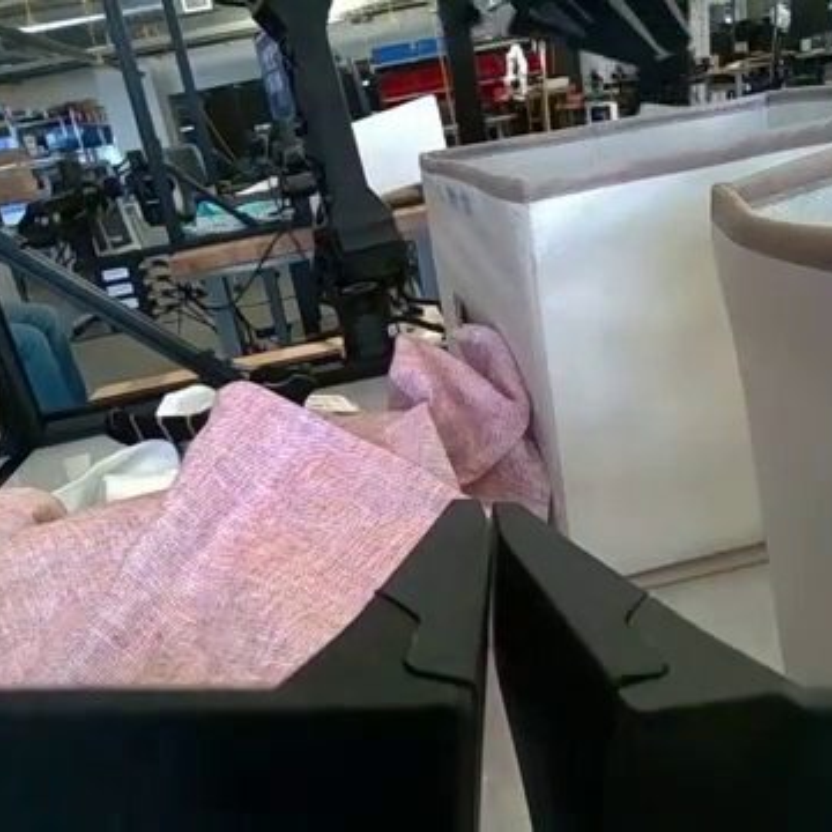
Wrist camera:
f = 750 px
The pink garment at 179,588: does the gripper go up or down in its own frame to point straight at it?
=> Move the gripper down.
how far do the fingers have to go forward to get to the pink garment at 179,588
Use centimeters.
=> Approximately 14.5 cm.
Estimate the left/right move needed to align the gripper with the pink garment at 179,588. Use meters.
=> About 0.102 m to the left.
